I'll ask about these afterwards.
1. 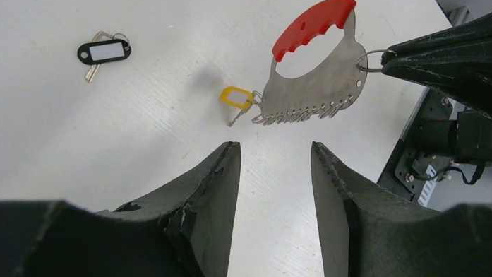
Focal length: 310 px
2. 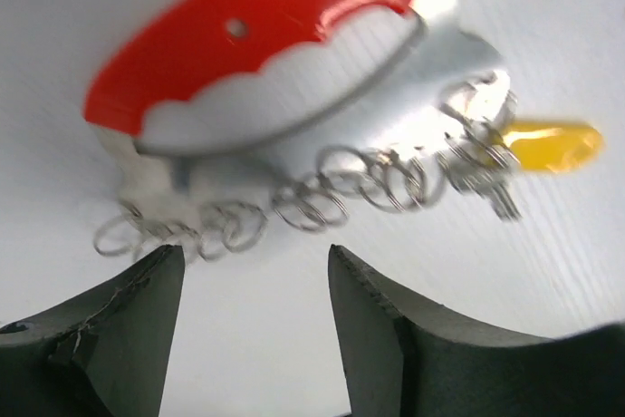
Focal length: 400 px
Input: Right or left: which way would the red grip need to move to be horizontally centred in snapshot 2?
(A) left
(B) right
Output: B
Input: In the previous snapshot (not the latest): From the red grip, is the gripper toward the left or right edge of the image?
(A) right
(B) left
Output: B
